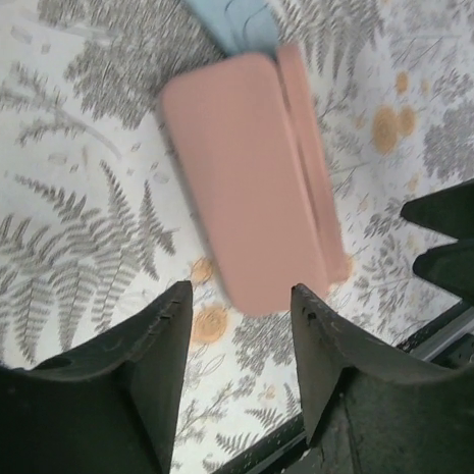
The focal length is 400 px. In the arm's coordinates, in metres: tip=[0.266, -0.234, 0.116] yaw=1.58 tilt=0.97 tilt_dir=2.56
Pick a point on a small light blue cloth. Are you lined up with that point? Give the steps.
Small light blue cloth: pixel (240, 21)
Going straight down, the gripper lands at: (123, 256)
Gap right in the image ~ 0.074 m
Gap up in the image ~ 0.148 m
Image right, in the arm's axes = (cos(yaw), sin(yaw)) = (cos(1.58), sin(1.58)) = (-0.009, 1.000)
Image up, in the arm's axes = (-sin(yaw), cos(yaw)) = (-1.000, -0.009)
Move = gap right * image right + gap up * image up = 0.074 * (-0.009, 1.000) + 0.148 * (-1.000, -0.009) = (-0.149, 0.073) m
New position = tip + move = (0.266, -0.234) + (-0.149, 0.073) = (0.117, -0.161) m
Length of the move = sqrt((-0.149)**2 + 0.073**2) = 0.166 m
Lined up (within 0.02 m)? 0.166 >= 0.02, so no
